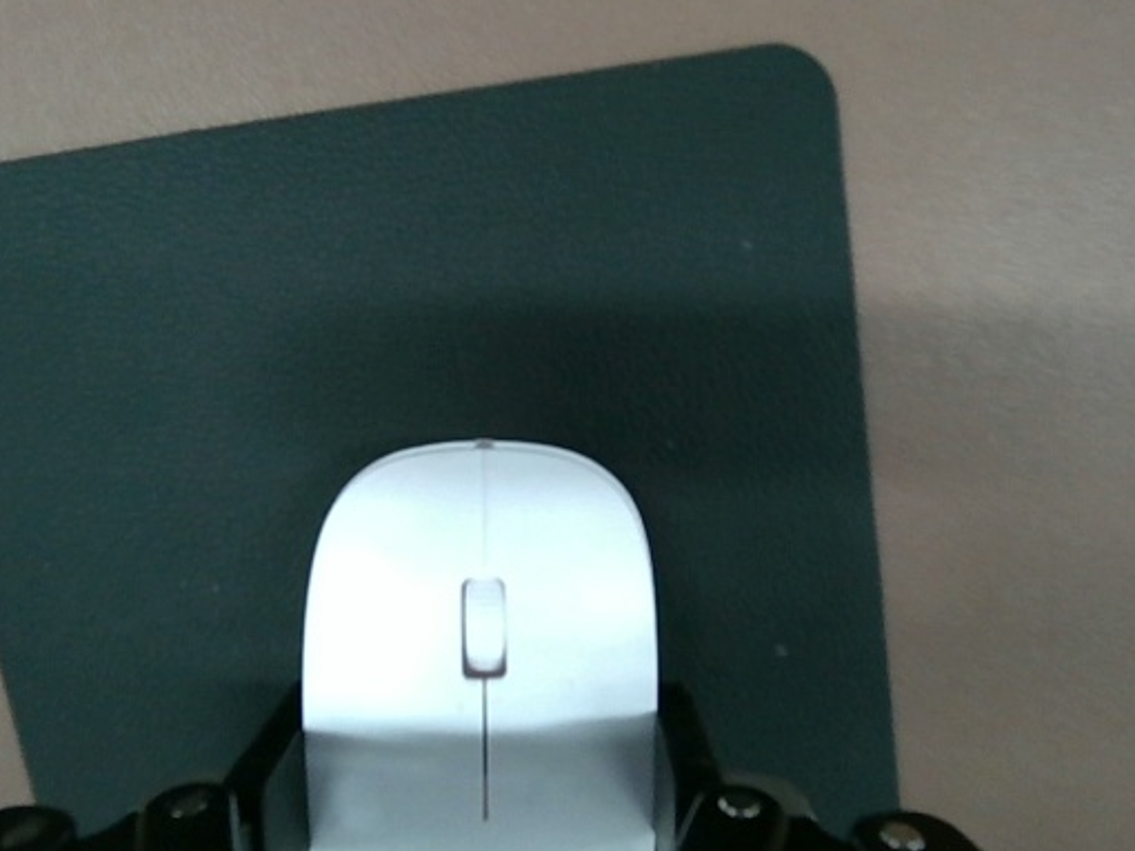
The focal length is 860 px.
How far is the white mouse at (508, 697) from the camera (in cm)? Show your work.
Real size ≈ 5.6 cm
Edges: (303, 697), (656, 697)
Size in the image = 656 - 303 = 353 px
Depth = focal length × real size / size in the image = 860 × 5.6 / 353 = 13.6 cm
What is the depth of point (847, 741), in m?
0.158
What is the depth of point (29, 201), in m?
0.141
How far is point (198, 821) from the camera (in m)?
0.111
